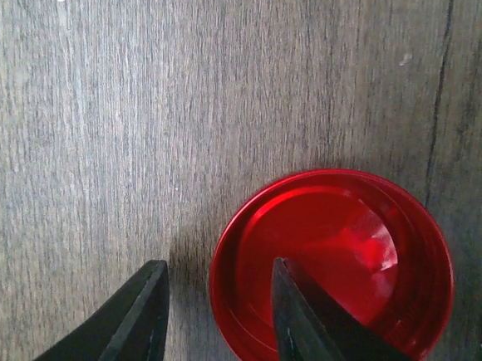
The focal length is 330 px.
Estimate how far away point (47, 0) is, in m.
0.097
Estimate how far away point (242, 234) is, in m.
0.098
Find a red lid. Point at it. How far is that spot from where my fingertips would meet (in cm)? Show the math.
Where the fingertips would meet: at (219, 278), depth ≈ 9.5 cm
Red lid: at (355, 230), depth ≈ 9.7 cm
Forward = object depth - fingertip depth = 9.7 - 9.5 = 0.2 cm
Right of the fingertips ≈ 4.1 cm
Down from the fingertips ≈ -1.4 cm
Total distance = √(forward² + right² + down²) = √(0.2² + 4.1² + (-1.4)²) = 4.3 cm
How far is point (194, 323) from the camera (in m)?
0.105
